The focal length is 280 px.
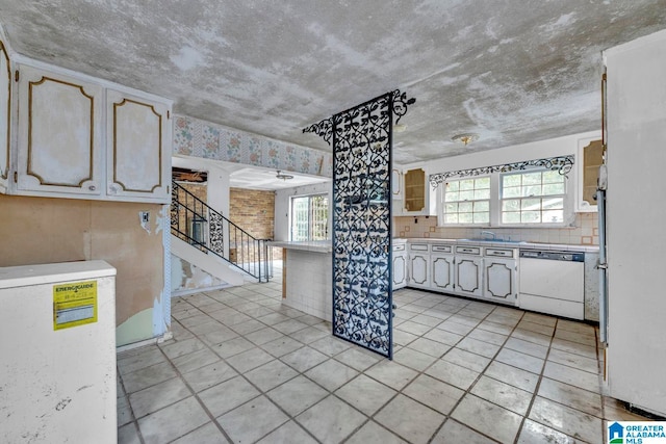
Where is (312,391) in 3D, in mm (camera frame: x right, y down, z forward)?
(-141, 1175, 1953)

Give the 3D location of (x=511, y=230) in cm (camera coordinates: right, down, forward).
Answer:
(277, 13, 437)

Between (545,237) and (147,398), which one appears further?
(545,237)

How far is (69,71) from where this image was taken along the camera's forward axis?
222 centimetres

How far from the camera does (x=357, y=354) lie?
253 cm

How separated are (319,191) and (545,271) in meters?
5.79

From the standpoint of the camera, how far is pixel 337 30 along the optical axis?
1760 mm

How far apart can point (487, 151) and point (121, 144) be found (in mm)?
4803

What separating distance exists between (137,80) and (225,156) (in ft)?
3.89

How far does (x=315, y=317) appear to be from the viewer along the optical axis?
344 centimetres

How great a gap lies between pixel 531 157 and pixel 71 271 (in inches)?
201

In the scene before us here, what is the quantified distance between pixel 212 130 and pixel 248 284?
9.49 ft

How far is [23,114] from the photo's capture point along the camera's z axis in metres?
2.02

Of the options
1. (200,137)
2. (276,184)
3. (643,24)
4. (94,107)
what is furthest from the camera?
(276,184)

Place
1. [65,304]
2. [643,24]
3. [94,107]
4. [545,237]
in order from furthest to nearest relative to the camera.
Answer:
[545,237] > [94,107] > [643,24] > [65,304]

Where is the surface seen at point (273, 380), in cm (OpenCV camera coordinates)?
(-44, 117, 209)

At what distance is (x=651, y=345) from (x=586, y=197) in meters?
2.59

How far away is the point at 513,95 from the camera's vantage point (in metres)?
2.66

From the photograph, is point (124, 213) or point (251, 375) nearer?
point (251, 375)

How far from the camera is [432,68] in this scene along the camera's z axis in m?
2.18

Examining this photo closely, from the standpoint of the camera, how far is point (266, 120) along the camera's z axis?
127 inches

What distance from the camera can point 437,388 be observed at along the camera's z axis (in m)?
2.00

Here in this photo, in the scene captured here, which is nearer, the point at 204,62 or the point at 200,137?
the point at 204,62
